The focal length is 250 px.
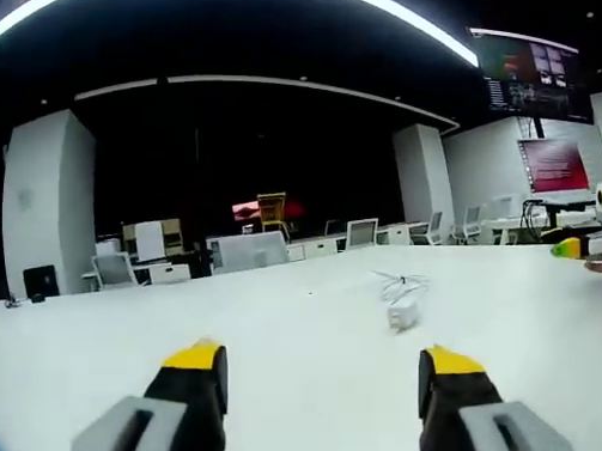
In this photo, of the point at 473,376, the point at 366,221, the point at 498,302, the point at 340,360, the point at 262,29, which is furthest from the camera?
the point at 366,221

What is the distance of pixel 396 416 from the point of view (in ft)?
0.49

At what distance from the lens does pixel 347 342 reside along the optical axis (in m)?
0.31

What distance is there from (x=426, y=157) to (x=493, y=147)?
4.795ft

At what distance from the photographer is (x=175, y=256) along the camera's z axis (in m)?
1.13

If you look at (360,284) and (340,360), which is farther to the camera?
(360,284)

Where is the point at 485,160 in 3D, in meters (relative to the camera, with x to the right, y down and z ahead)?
(3.404, -1.230, 3.670)

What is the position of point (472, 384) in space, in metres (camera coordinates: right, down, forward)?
(0.059, 0.056, 0.060)

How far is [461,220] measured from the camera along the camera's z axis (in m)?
4.30

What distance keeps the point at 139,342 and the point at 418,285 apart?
1.885 feet

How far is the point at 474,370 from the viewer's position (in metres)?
0.07

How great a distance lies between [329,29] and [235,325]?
8.815 feet

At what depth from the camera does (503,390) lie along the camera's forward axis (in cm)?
12.6

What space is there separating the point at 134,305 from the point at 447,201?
446.6 cm

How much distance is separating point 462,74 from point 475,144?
168.5 cm

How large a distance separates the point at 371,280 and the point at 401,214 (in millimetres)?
4213

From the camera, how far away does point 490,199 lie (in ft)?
12.03

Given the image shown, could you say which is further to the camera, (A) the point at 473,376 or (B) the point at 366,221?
(B) the point at 366,221

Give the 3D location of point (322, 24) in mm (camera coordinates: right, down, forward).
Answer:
(172, -1976, 1892)

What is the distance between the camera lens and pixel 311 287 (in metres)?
0.65

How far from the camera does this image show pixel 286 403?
0.19 metres

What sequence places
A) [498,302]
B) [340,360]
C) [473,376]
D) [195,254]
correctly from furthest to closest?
[195,254] → [498,302] → [340,360] → [473,376]

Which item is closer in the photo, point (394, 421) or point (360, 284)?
point (394, 421)
